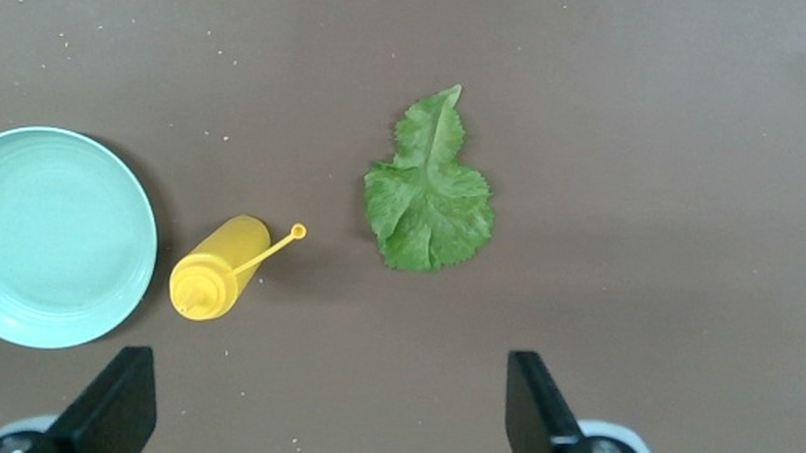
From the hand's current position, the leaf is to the right.
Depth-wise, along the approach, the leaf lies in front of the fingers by 0.36 m.
